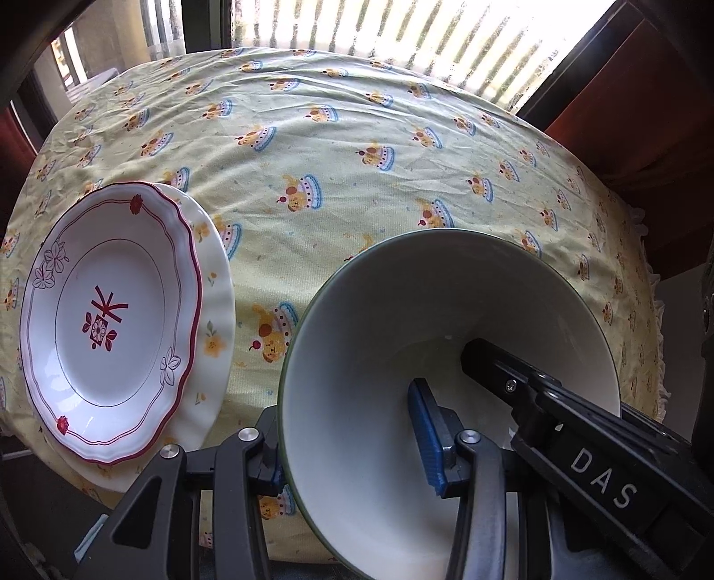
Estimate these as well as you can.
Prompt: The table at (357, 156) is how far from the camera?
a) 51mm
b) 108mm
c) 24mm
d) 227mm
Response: d

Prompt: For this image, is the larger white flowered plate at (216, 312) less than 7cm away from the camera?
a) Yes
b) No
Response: b

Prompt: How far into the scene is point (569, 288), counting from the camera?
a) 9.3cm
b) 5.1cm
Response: a

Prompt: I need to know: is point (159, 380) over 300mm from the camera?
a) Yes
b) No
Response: b

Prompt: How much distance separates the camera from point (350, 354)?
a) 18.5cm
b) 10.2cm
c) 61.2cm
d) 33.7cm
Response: b

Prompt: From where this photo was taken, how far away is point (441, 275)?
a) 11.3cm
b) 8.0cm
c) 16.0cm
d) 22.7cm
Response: a

